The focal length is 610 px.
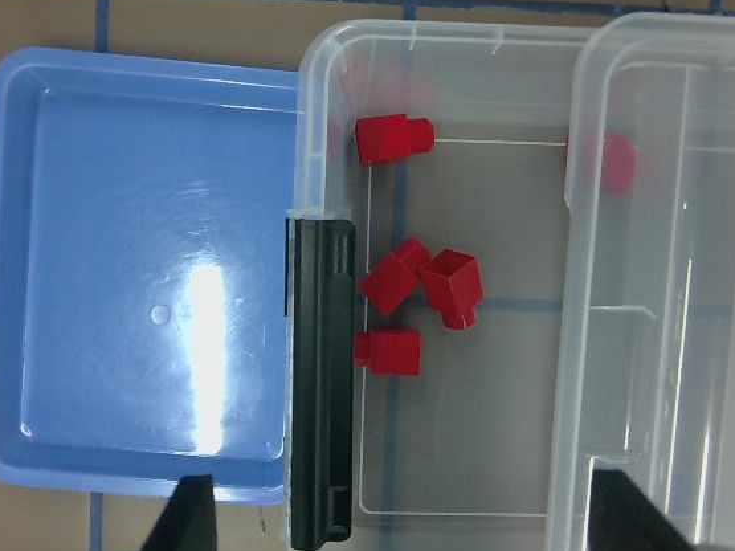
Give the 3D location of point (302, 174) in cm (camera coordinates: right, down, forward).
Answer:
(-3.4, -5.3, 31.8)

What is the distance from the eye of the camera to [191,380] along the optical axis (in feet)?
1.62

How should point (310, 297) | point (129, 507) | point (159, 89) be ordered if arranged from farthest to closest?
point (129, 507) > point (159, 89) > point (310, 297)

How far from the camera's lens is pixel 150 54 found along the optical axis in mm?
475

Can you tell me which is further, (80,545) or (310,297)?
(80,545)

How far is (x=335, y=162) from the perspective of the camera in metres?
0.34

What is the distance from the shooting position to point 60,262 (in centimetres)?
48.2

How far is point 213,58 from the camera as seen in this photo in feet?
1.56

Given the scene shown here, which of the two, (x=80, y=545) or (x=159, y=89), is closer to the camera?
(x=159, y=89)

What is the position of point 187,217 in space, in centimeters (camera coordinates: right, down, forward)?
(-14.3, -4.6, 48.4)

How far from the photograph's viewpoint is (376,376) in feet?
1.63

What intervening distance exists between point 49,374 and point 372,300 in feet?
0.88

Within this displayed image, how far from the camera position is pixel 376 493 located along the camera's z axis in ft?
1.66

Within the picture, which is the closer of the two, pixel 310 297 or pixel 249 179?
pixel 310 297

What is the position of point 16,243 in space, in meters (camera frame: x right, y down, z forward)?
(-0.273, -0.025, 0.470)

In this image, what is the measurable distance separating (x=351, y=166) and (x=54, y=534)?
387 mm

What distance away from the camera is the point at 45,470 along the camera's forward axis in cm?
47.3

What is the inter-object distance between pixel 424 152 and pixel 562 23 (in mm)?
156

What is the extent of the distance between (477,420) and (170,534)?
41.4 cm

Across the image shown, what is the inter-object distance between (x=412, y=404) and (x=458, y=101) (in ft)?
0.79

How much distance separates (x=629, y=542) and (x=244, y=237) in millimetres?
401

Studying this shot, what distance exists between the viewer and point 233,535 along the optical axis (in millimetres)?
508

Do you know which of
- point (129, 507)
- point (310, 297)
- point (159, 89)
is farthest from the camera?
point (129, 507)
